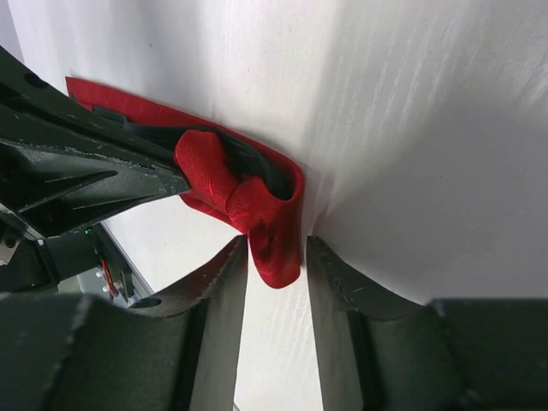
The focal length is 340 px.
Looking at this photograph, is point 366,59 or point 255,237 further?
point 255,237

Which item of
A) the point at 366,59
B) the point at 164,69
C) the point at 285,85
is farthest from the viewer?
the point at 164,69

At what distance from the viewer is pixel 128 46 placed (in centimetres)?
24.3

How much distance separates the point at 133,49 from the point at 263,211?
0.178 meters

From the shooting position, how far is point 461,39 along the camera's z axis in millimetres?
90

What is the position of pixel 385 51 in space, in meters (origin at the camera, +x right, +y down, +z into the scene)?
(0.034, -0.049, 0.107)

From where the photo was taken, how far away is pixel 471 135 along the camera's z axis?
3.77 inches

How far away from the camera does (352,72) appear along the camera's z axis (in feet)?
0.386

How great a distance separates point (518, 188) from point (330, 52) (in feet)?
0.252

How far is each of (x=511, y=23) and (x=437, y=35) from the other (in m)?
0.018

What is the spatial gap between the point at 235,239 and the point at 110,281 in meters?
0.398

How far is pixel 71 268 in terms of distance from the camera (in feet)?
1.418

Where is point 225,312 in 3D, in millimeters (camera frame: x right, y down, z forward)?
(-17, 33, 101)

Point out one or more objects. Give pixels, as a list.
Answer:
- red tie (248, 205)

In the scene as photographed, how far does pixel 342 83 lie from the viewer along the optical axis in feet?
0.399

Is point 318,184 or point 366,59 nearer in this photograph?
point 366,59

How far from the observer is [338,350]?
0.251 feet

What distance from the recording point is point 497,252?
100mm
